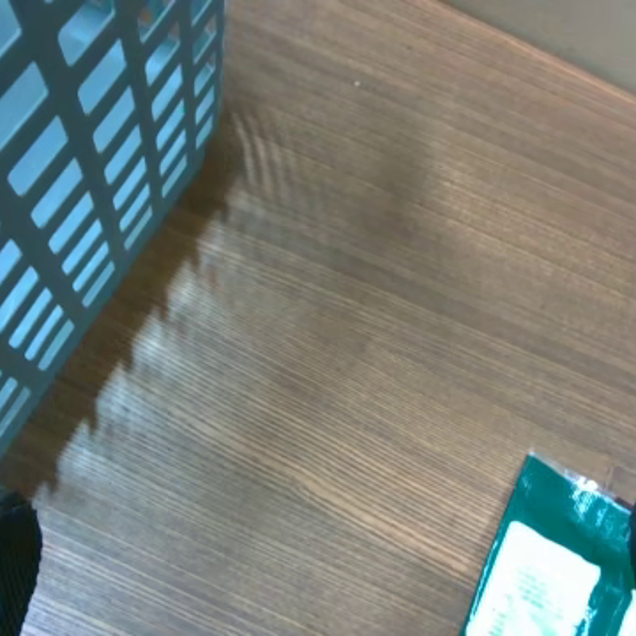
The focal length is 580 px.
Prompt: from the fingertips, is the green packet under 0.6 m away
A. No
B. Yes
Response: B.

